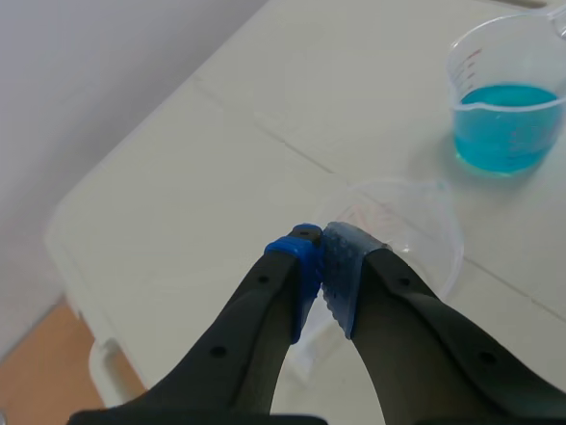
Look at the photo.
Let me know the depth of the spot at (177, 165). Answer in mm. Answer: 444 mm
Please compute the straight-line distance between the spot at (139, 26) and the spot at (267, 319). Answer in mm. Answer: 627 mm
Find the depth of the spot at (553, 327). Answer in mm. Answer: 243 mm
